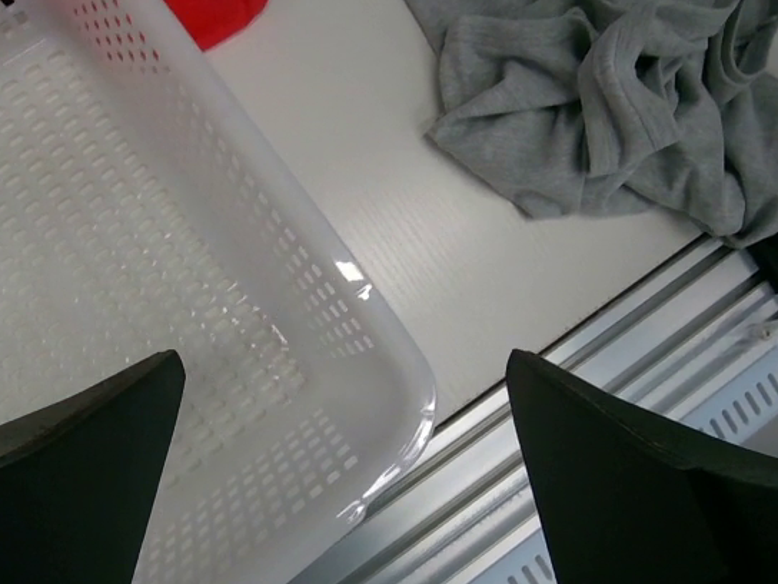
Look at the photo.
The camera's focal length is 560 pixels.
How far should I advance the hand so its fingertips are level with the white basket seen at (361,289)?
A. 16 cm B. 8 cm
B.
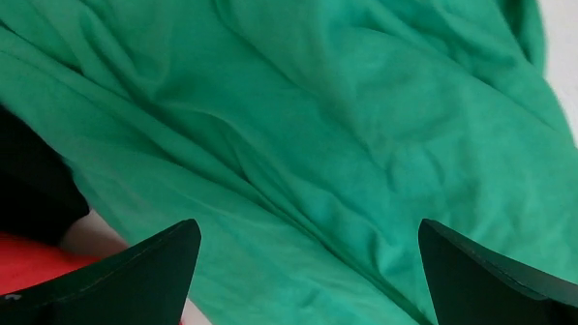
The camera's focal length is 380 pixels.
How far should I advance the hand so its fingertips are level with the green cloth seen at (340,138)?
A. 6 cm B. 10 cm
A.
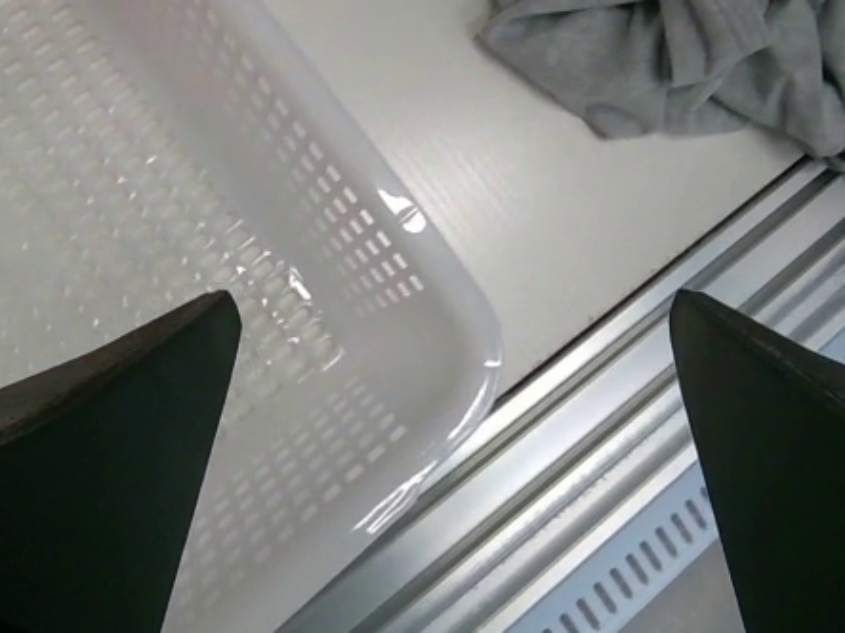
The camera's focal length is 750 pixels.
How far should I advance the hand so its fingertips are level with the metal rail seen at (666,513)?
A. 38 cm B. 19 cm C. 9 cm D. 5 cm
D.
